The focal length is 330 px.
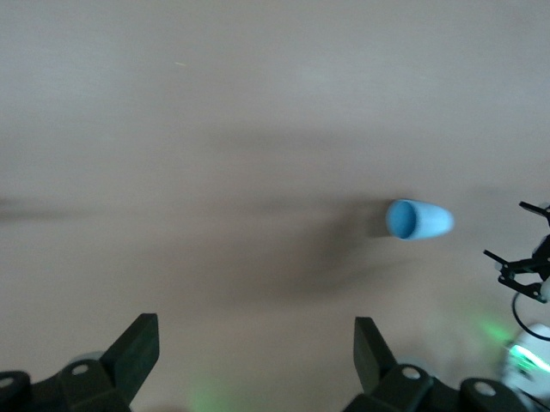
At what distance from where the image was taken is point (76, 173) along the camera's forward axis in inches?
18.45

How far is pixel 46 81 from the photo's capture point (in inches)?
16.82

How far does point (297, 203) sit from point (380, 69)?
274 mm

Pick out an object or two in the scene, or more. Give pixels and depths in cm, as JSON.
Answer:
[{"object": "cup", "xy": [418, 221], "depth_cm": 62.0}]

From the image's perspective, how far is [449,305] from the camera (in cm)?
81.8

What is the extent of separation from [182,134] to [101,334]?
0.355 meters

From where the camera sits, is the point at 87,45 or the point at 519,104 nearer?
the point at 87,45

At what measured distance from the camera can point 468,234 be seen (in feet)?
2.526

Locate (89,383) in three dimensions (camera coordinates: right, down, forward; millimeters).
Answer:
(-58, 53, 101)

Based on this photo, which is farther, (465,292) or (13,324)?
(465,292)

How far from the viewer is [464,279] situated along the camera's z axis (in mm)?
810

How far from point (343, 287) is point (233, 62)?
472 mm

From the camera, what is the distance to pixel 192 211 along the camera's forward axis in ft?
1.767

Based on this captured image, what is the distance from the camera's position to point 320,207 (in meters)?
0.614

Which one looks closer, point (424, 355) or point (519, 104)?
point (519, 104)

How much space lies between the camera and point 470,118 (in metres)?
0.674

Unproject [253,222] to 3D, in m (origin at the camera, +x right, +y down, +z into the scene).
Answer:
(-0.043, 0.023, 0.579)

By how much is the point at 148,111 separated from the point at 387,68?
0.405m
